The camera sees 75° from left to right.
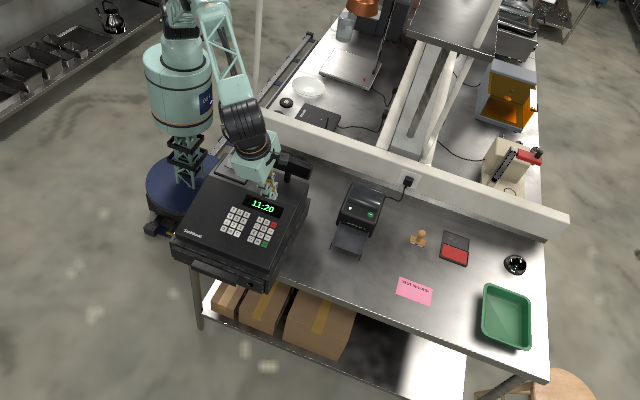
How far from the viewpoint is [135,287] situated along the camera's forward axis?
2229mm

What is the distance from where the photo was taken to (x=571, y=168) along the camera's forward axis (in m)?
3.549

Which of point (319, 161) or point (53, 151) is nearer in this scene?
point (319, 161)

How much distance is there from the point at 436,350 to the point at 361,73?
1521 millimetres

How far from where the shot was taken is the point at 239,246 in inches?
52.46

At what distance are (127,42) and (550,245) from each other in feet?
12.628

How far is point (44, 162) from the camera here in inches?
105.66

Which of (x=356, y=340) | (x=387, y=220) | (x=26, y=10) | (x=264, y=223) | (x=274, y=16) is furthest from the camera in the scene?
(x=274, y=16)

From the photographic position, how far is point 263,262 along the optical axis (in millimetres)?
1315

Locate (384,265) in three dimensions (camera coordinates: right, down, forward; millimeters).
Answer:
(240, 244, 1546)

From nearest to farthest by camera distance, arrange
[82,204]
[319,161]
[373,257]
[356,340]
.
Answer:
[373,257], [319,161], [356,340], [82,204]

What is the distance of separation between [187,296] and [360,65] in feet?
5.287

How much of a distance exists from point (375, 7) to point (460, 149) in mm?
824

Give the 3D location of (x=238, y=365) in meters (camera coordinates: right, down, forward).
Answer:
(-0.402, 0.817, 2.051)

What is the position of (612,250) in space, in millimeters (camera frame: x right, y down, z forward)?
(2102, 363, 2985)

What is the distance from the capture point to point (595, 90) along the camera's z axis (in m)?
4.550

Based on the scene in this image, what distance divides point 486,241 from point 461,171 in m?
0.405

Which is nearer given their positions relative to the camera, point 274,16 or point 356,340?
point 356,340

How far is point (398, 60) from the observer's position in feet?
8.424

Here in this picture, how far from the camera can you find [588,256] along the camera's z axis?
2.909 m

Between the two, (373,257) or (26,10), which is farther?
(26,10)

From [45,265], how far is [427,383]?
206.0 centimetres

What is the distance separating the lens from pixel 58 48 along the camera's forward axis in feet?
10.214
